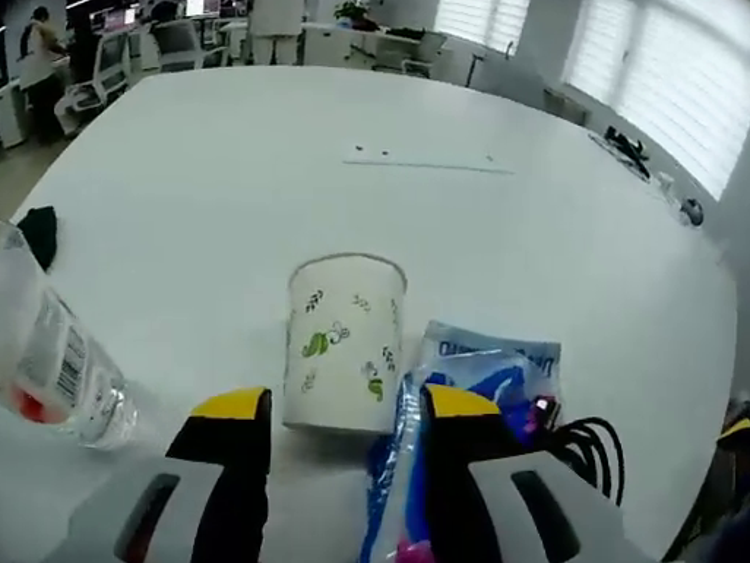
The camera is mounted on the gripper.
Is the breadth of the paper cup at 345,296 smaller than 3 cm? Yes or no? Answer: no
